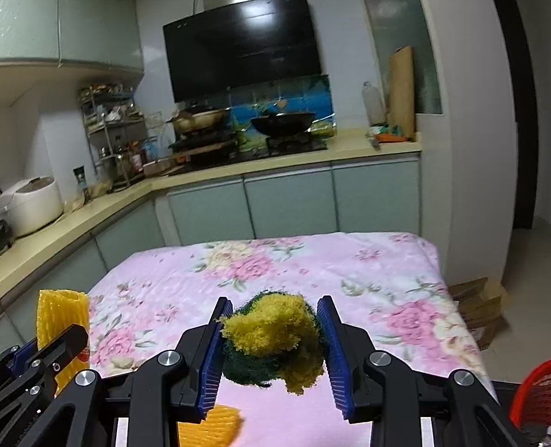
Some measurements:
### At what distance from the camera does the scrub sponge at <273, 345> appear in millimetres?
The distance between the lens and the scrub sponge at <273, 345> is 81 mm.

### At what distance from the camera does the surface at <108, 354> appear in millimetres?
The distance between the lens and the surface at <108, 354> is 324 mm.

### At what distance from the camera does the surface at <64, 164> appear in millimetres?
The distance between the lens and the surface at <64, 164> is 1065 mm.

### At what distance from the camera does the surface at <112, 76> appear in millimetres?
The distance between the lens and the surface at <112, 76> is 1264 mm.

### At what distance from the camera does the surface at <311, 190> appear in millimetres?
The distance between the lens and the surface at <311, 190> is 1142 mm.

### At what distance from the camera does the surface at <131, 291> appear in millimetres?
The distance between the lens and the surface at <131, 291> is 475 mm.

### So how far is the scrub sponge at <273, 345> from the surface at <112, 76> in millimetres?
A straight line from the scrub sponge at <273, 345> to the surface at <112, 76> would be 1735 mm long.

